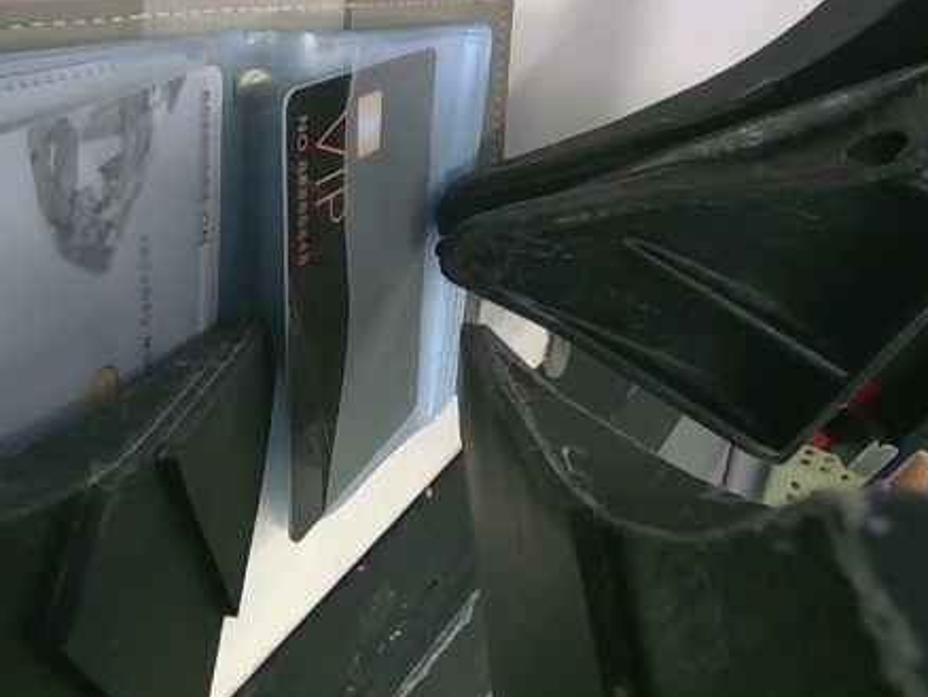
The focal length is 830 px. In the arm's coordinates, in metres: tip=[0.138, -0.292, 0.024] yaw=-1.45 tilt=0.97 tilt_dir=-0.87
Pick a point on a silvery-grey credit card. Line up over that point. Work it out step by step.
Silvery-grey credit card: pixel (357, 128)
Where the gripper would land: (330, 319)
Gap right in the image ~ 0.009 m
Gap up in the image ~ 0.034 m
Image right, in the arm's axes = (cos(yaw), sin(yaw)) = (cos(-1.45), sin(-1.45)) = (0.121, -0.993)
Image up, in the arm's axes = (-sin(yaw), cos(yaw)) = (0.993, 0.121)
Move = gap right * image right + gap up * image up = 0.009 * (0.121, -0.993) + 0.034 * (0.993, 0.121) = (0.035, -0.005) m
Goal = tip + move = (0.138, -0.292) + (0.035, -0.005) = (0.173, -0.297) m
Distance to move = sqrt(0.035**2 + (-0.005)**2) = 0.035 m
Already lined up (within 0.02 m)? 0.035 >= 0.02, so no
